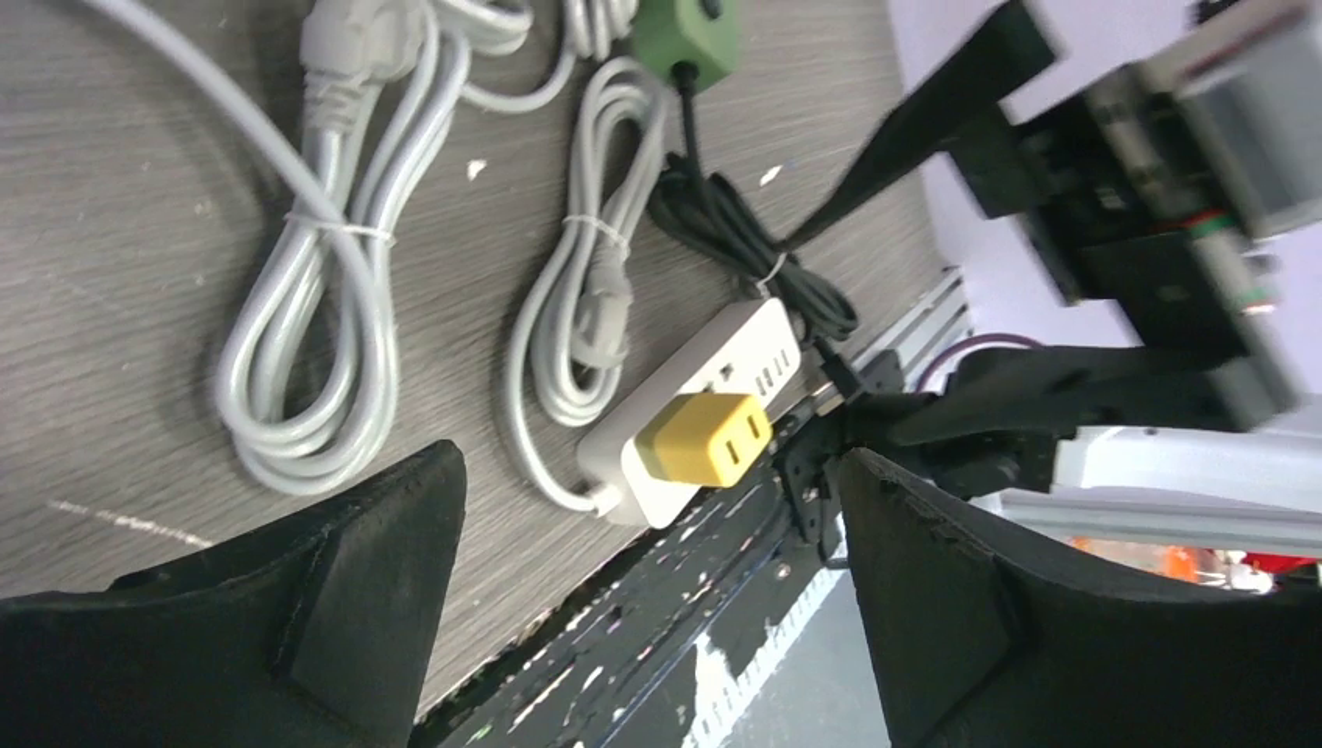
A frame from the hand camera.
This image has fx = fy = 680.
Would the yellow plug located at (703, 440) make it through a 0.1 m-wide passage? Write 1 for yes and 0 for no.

1

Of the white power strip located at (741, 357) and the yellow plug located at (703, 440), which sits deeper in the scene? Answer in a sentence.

The more distant is the white power strip.

